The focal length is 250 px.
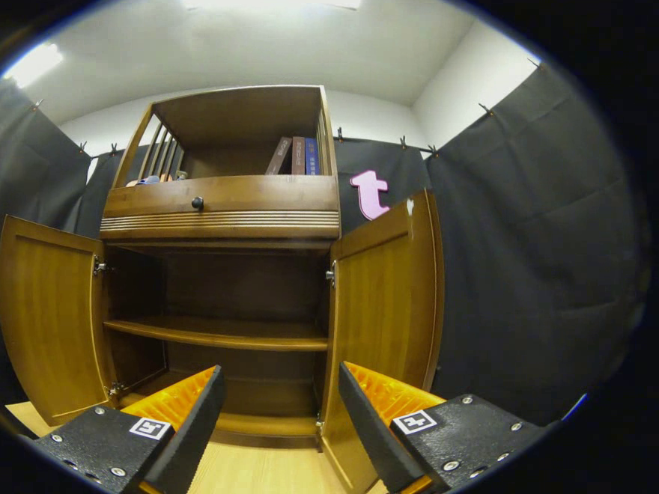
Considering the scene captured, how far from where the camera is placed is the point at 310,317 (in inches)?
32.95

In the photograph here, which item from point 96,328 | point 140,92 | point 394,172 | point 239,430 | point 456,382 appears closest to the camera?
point 96,328

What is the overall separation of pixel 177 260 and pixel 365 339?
0.800 metres

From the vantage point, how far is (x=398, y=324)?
247 mm

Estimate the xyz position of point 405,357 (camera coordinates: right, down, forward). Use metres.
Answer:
(0.086, 0.128, 0.220)

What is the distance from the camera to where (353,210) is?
3.933 ft

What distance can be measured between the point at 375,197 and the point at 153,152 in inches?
43.05

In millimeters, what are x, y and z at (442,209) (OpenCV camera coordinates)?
(683, -245, 1301)

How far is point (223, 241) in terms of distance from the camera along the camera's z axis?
46.8 cm

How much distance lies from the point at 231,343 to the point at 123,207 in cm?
47.1

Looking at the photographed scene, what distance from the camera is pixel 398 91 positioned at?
7.543 ft

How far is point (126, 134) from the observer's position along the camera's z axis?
61.76 inches

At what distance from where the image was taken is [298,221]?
0.498 meters

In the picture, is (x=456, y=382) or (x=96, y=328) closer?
(x=96, y=328)

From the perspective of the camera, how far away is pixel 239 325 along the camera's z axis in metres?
0.639

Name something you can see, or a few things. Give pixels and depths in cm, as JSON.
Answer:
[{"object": "wooden shoe cabinet", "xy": [223, 203], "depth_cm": 48.0}]

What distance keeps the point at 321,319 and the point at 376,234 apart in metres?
0.452

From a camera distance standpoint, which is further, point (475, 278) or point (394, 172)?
point (394, 172)
